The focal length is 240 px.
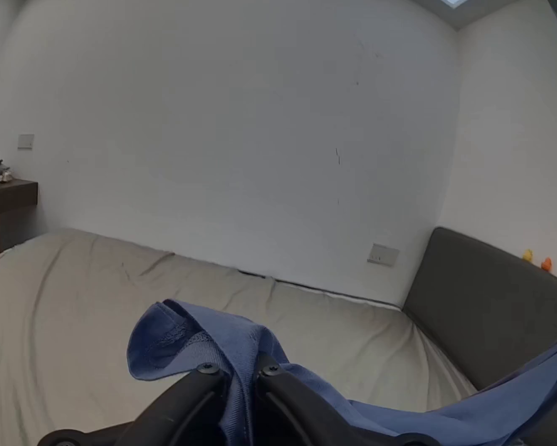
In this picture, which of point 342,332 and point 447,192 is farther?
point 447,192

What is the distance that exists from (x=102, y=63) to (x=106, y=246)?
0.985 metres

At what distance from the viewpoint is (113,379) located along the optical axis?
34.3cm

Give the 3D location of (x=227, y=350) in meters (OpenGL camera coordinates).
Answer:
(-0.022, -0.057, -0.094)

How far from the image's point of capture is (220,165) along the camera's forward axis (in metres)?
1.030

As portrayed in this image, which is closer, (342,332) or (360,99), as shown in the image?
(342,332)

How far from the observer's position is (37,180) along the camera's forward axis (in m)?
0.903

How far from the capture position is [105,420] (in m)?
0.246

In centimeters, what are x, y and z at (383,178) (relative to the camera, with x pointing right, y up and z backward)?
(51.7, 22.6, -110.7)

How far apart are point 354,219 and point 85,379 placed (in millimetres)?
1176

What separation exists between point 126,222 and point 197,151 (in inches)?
19.80

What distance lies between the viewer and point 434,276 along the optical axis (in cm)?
103.4

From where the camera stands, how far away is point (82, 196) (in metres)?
0.972

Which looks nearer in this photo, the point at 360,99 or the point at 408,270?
the point at 360,99

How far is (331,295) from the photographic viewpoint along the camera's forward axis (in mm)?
1155

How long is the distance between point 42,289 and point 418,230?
1669 millimetres

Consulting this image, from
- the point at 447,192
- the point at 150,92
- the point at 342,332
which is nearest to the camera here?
the point at 342,332

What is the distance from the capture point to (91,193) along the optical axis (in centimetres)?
97.7

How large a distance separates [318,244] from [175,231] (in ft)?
2.267

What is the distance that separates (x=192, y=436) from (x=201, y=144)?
108.9cm

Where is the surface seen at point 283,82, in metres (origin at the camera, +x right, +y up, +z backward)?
(0.040, 0.640, -0.984)

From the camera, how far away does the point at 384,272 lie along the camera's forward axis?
3.949 ft

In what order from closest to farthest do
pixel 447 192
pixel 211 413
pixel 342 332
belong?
pixel 211 413, pixel 342 332, pixel 447 192
